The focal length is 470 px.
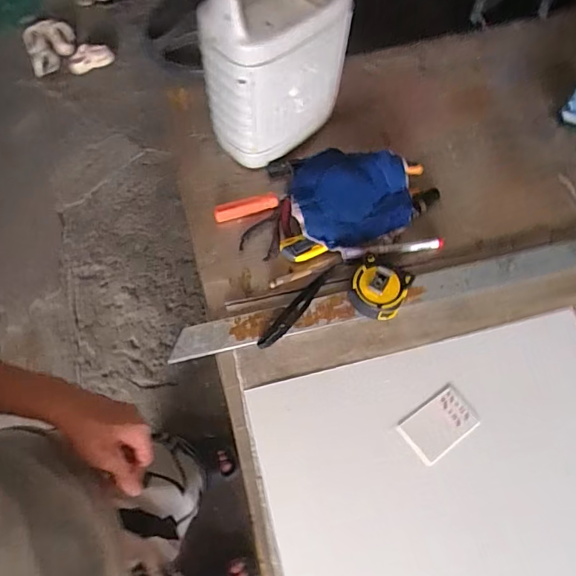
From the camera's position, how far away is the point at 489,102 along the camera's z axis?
2.455ft

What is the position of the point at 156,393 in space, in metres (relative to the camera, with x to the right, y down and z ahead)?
(-0.381, 0.304, 1.364)

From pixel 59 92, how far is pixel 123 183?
0.553m

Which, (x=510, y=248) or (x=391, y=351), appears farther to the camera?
(x=510, y=248)

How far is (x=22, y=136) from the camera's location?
6.380 feet

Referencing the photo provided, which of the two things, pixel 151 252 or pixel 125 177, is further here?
pixel 125 177

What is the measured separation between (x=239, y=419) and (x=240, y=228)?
25.6 centimetres

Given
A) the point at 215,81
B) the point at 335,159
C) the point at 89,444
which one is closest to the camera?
the point at 89,444

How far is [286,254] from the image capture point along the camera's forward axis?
61.2cm

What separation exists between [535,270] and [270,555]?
18.20 inches

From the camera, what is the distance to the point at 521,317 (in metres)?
0.584

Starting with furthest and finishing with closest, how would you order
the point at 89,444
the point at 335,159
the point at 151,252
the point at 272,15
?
the point at 151,252
the point at 335,159
the point at 272,15
the point at 89,444

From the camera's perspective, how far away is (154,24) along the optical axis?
2.161m

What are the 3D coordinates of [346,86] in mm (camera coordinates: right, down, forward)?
(93, -318, 745)

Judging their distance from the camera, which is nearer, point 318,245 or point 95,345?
point 318,245

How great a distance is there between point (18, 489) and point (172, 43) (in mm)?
2023

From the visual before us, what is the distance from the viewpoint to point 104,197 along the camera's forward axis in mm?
1689

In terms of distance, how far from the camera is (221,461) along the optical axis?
124.7cm

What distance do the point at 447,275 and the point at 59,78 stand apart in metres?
2.081

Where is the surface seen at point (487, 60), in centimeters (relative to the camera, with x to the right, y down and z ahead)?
(32.6, -37.3, 77.2)

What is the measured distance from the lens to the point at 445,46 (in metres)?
0.782

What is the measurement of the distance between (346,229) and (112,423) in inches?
13.99

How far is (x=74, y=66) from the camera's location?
2.019m
